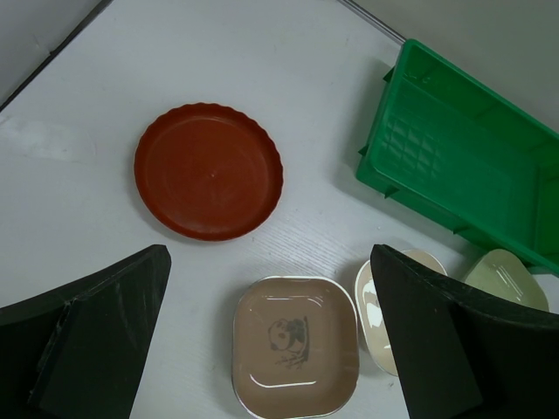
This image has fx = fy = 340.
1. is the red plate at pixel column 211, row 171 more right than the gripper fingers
No
